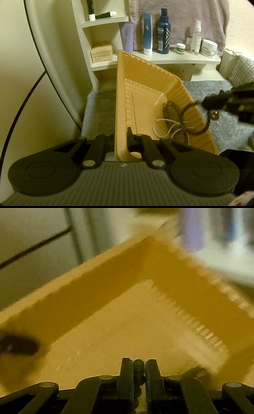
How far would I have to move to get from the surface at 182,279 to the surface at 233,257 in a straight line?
about 3.1 inches
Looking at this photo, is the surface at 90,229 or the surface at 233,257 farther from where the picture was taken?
the surface at 90,229
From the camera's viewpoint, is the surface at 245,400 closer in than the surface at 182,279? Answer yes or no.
yes
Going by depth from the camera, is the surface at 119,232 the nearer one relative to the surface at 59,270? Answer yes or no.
yes
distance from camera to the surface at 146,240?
about 12.9 inches
